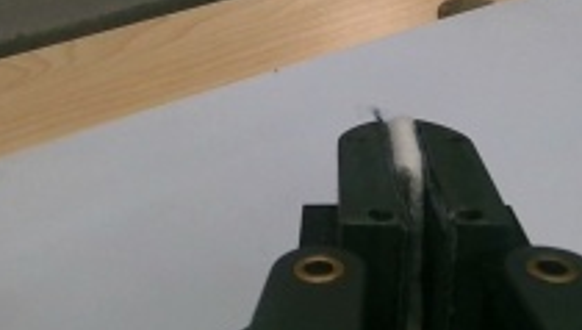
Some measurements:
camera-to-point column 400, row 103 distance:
29.7 centimetres
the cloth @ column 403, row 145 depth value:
10.1 centimetres
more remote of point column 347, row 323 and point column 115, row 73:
point column 115, row 73
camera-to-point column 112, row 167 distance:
27.5 centimetres
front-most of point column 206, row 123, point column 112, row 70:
point column 206, row 123
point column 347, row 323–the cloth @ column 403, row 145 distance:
4.4 centimetres
